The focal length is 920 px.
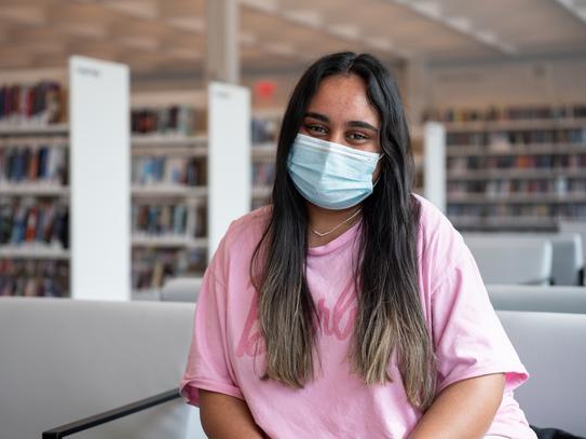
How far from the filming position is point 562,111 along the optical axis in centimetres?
1335

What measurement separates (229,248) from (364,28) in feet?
37.3

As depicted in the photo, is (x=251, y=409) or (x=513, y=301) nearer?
(x=251, y=409)

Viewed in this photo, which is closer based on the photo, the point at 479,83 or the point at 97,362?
the point at 97,362

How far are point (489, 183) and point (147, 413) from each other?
11686 mm

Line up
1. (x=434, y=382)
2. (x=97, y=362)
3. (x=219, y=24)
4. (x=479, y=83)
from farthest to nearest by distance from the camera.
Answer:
(x=479, y=83)
(x=219, y=24)
(x=97, y=362)
(x=434, y=382)

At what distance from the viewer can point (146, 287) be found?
6.87m

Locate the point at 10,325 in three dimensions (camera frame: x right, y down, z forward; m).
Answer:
(-0.81, 0.30, 2.64)

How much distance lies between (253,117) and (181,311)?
5.51m

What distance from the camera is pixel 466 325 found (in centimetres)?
171

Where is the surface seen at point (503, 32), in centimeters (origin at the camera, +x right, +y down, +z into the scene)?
(298, -264, 1309)

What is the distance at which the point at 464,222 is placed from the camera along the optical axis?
13824mm

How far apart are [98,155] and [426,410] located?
13.6 ft

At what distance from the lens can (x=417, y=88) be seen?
15.0 metres

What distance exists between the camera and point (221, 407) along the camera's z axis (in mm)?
1814

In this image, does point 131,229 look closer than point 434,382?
No

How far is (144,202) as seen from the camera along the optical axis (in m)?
7.09

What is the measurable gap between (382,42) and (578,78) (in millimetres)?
3350

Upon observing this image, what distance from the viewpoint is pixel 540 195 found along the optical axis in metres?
13.3

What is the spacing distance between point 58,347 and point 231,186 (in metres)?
4.27

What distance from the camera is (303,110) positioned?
180 centimetres

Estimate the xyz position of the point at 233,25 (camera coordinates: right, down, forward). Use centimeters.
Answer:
(-57, -185, 879)

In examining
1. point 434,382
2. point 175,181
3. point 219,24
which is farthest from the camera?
point 219,24
